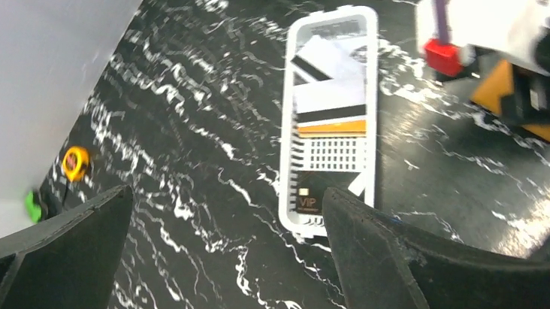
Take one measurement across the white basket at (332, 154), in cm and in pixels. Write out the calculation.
True span ≈ 11.1 cm
Edge pixels: (282, 120), (376, 123)
Span in pixels = √((376 - 282)² + (123 - 120)²) = 94 px
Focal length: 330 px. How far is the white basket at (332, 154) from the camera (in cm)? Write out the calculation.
Depth = focal length × true span / span in pixels = 330 × 11.1 / 94 = 39.0 cm
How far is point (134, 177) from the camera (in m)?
0.586
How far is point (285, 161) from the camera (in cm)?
40.7
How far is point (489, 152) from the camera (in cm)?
33.6
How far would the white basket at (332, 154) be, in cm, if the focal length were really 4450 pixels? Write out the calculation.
Depth = focal length × true span / span in pixels = 4450 × 11.1 / 94 = 525.5 cm
